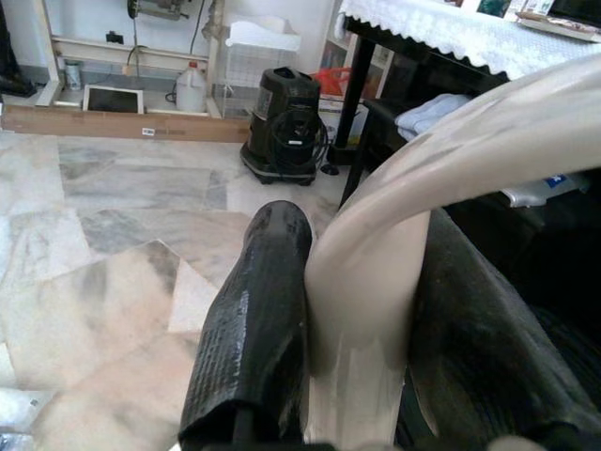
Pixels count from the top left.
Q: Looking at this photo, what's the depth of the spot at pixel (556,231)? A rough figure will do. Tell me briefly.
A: The z-distance from the camera to the spot at pixel (556,231) is 82 cm.
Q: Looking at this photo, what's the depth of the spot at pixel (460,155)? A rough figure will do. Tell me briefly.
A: The z-distance from the camera to the spot at pixel (460,155) is 7 cm.
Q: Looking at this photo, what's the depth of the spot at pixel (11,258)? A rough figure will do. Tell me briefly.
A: The z-distance from the camera to the spot at pixel (11,258) is 102 cm.
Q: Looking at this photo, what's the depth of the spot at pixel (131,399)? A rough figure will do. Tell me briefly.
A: The z-distance from the camera to the spot at pixel (131,399) is 79 cm.
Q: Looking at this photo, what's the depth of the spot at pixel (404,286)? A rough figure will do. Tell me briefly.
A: The z-distance from the camera to the spot at pixel (404,286) is 6 cm.
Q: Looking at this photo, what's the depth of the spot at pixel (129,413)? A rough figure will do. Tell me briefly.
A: The z-distance from the camera to the spot at pixel (129,413) is 77 cm.
